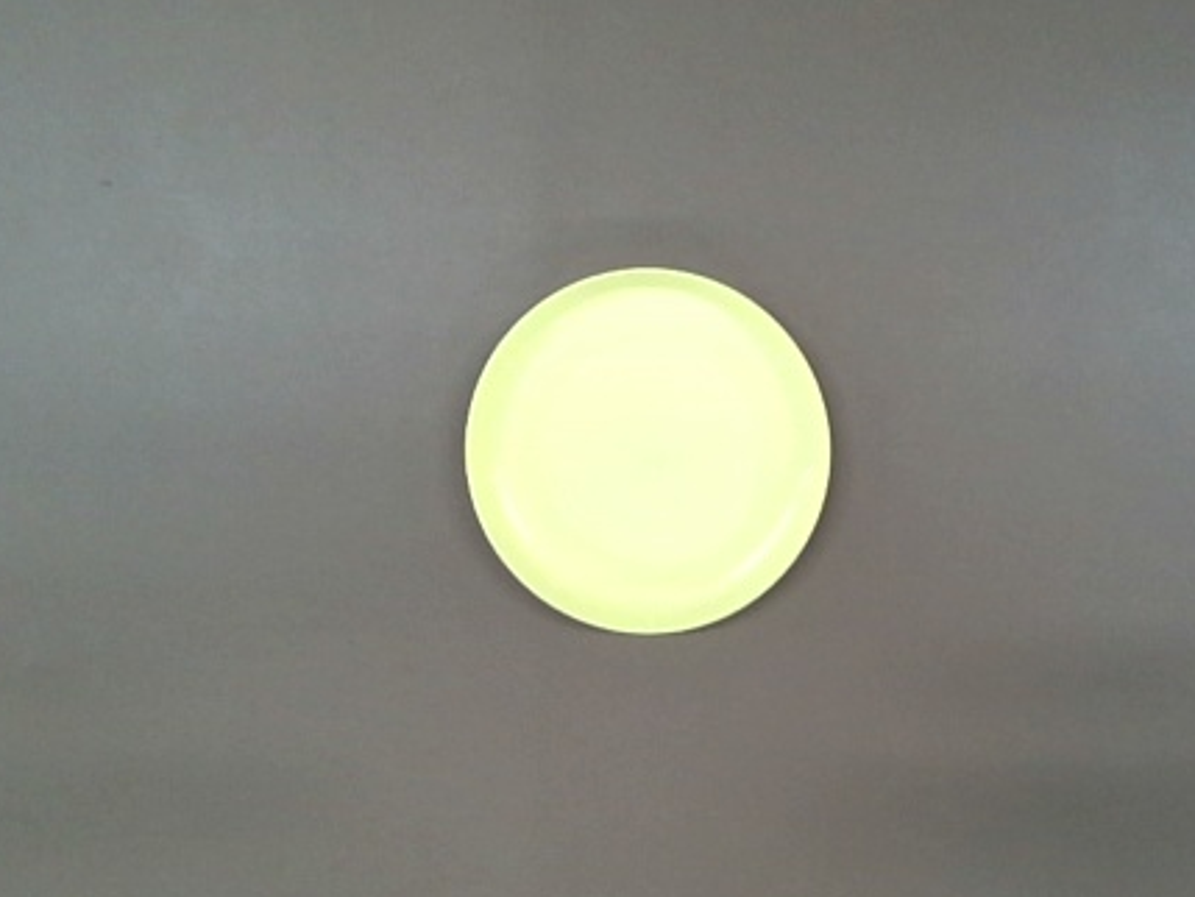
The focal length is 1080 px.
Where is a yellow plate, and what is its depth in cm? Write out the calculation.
Location: (650, 452)
Edge pixels: (463, 451), (831, 451)
Apparent size = 831 − 463 = 368 px
Real size ≈ 18.6 cm
Depth = focal length × real size / apparent size = 1080 × 18.6 / 368 = 54.6 cm
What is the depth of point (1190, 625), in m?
0.56
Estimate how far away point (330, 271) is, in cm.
55.2
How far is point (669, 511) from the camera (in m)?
0.56
